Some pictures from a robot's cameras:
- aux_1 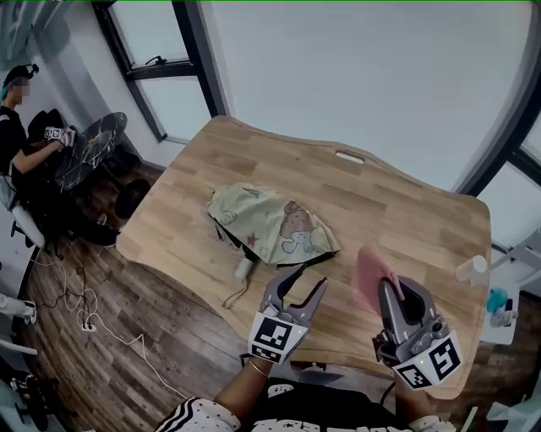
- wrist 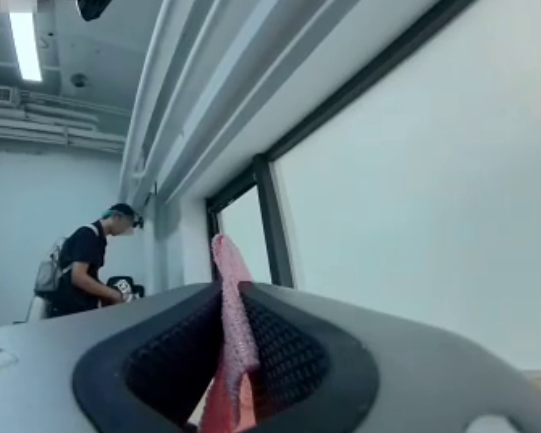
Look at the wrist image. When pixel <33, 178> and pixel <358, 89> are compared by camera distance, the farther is pixel <33, 178>.
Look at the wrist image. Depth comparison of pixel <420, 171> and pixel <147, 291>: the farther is pixel <147, 291>.
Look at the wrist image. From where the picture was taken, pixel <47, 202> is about 7 ft away.
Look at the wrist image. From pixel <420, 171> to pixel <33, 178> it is 11 ft.
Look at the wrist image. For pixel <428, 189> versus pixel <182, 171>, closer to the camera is pixel <428, 189>.
